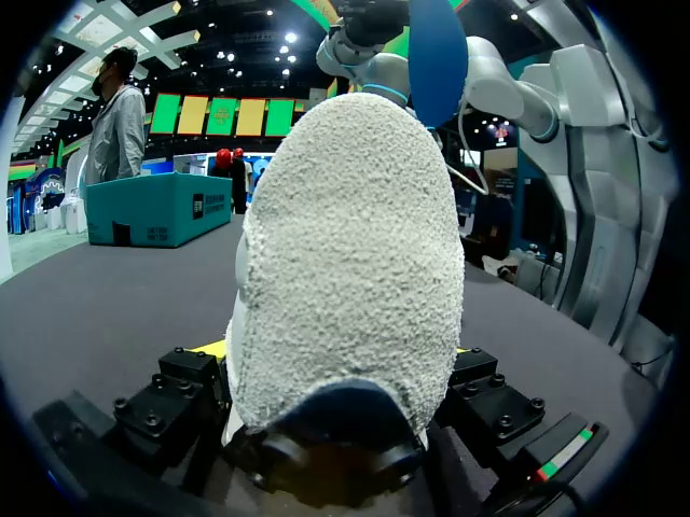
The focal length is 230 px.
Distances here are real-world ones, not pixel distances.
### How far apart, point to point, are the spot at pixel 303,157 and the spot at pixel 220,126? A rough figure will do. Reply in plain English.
The distance of the spot at pixel 303,157 from the spot at pixel 220,126 is about 618 centimetres.

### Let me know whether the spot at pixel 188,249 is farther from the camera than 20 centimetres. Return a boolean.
True

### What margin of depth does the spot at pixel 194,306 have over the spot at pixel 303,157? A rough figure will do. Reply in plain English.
Taking the spot at pixel 303,157 as the reference, the spot at pixel 194,306 is farther away by 13 centimetres.

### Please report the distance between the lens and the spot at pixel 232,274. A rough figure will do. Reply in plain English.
The picture puts the spot at pixel 232,274 at a depth of 27 centimetres.

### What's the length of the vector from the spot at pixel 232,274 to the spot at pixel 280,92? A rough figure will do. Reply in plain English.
The distance separating the spot at pixel 232,274 and the spot at pixel 280,92 is roughly 625 centimetres.

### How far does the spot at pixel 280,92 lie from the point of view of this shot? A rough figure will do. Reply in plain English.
The camera depth at the spot at pixel 280,92 is 462 centimetres.

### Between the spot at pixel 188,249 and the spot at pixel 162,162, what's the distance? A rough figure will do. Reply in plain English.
Between the spot at pixel 188,249 and the spot at pixel 162,162, the distance is 609 centimetres.

